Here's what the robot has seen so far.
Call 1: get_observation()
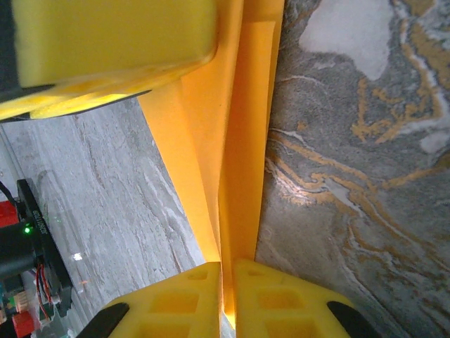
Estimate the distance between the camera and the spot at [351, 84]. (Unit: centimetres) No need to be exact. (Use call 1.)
Approx. 6 centimeters.
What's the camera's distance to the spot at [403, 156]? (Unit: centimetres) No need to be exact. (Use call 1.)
Approx. 6 centimeters.
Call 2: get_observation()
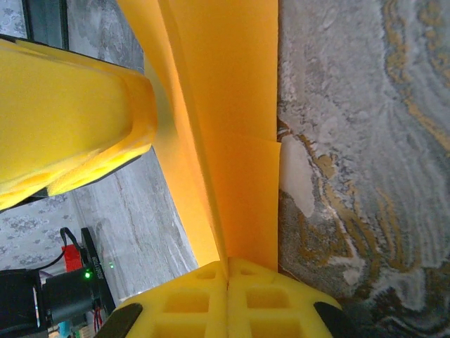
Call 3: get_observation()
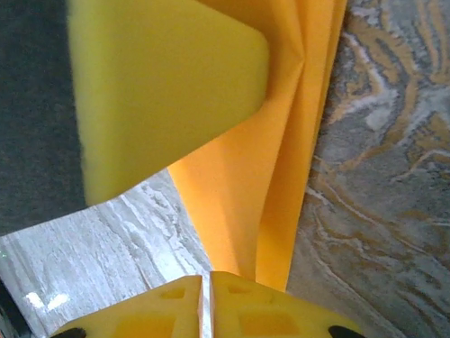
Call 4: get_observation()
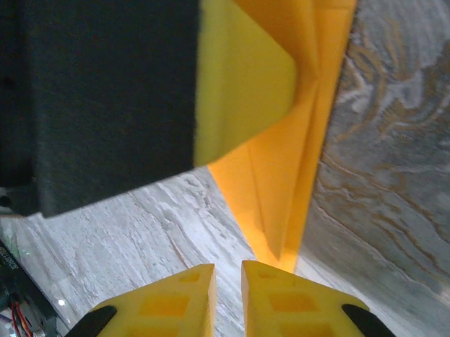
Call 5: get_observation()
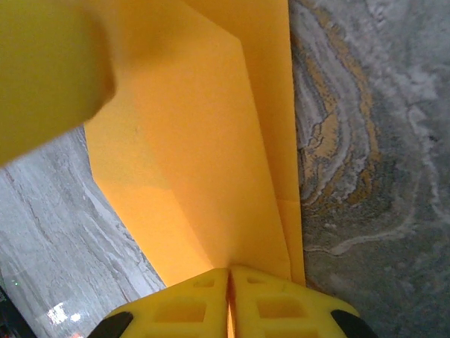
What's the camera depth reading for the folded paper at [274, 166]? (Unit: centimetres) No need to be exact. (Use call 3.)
Approx. 8 centimeters.
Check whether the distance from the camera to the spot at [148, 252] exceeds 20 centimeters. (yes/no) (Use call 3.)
No.
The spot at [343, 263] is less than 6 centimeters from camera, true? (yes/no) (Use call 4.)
No.
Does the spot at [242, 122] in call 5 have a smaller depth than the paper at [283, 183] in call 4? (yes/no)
Yes.
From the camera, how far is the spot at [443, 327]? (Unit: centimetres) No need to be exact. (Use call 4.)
Approx. 8 centimeters.
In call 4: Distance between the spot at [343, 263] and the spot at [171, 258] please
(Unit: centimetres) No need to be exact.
Approx. 9 centimeters.
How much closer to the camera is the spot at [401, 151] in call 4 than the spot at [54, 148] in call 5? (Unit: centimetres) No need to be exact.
7 centimeters.
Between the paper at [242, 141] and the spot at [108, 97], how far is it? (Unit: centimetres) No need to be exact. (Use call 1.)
Approx. 5 centimeters.
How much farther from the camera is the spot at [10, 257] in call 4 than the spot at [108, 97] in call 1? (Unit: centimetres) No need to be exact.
25 centimeters.
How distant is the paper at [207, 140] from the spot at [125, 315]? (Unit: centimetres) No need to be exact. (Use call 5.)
Approx. 5 centimeters.
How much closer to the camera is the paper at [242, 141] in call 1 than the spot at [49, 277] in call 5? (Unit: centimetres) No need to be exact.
14 centimeters.
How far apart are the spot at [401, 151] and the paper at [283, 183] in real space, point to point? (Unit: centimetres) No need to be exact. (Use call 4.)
Approx. 4 centimeters.
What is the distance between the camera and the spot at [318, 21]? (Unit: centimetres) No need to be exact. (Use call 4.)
Approx. 8 centimeters.
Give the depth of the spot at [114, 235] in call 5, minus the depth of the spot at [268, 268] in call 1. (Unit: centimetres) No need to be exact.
6 centimeters.
